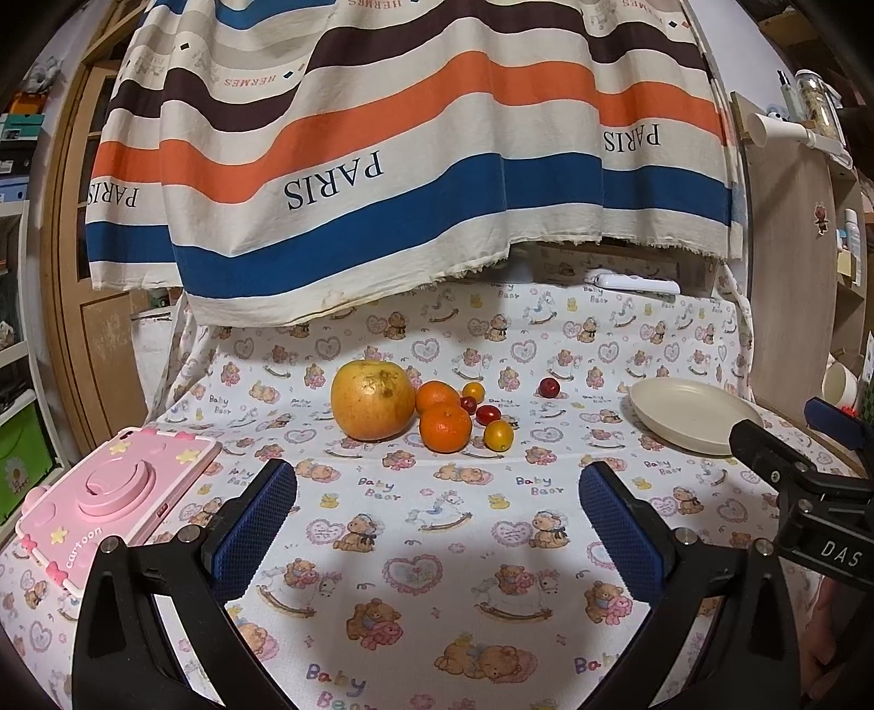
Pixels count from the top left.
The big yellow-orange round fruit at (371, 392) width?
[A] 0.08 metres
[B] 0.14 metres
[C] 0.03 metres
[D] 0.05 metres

[A] 0.08 metres

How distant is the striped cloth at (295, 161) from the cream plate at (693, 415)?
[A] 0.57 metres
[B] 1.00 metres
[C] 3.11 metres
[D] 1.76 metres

[A] 0.57 metres

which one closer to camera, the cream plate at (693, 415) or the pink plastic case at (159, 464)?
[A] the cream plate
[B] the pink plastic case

[B] the pink plastic case

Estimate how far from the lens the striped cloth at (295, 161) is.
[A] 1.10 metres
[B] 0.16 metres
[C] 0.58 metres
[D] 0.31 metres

[D] 0.31 metres

